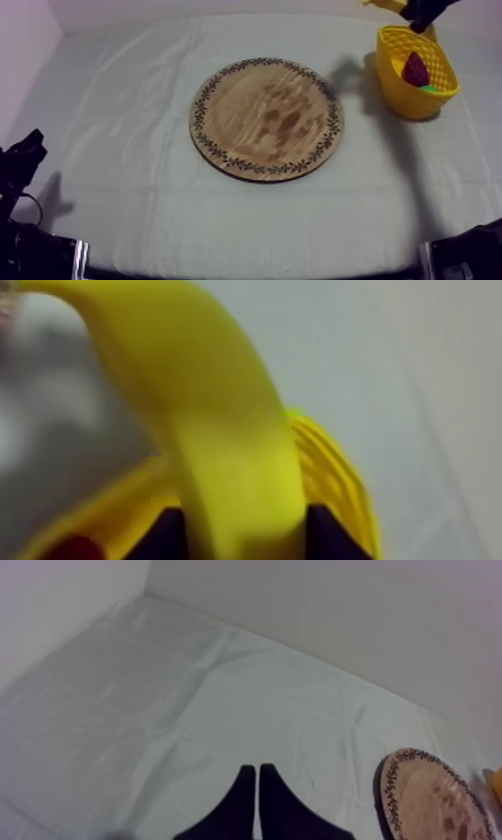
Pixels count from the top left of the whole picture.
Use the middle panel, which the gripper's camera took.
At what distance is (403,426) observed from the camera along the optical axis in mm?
462

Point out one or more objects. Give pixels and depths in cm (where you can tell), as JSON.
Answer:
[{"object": "basket", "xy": [338, 483], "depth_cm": 30.3}, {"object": "banana", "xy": [206, 426]}]

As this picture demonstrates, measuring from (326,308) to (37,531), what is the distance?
0.977 feet

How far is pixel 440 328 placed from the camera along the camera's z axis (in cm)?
41.7

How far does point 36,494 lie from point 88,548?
0.167 ft

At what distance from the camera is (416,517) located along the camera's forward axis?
465 mm

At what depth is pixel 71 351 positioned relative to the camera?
1.039ft

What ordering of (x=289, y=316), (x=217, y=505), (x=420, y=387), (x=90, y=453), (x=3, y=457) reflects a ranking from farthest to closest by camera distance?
(x=420, y=387) > (x=289, y=316) > (x=90, y=453) > (x=3, y=457) > (x=217, y=505)

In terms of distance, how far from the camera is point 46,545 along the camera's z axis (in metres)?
0.286

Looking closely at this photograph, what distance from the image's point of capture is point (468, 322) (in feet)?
1.292

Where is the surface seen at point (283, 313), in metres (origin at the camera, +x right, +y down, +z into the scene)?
(0.026, -0.088, 0.400)

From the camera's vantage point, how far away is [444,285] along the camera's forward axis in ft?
1.279

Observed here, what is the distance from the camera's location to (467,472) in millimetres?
483

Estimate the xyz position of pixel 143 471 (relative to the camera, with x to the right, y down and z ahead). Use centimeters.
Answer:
(-7.4, 3.5, 33.3)

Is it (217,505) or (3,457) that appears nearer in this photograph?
(217,505)

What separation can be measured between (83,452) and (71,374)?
53mm

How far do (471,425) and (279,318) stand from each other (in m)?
0.220

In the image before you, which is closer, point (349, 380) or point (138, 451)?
point (138, 451)
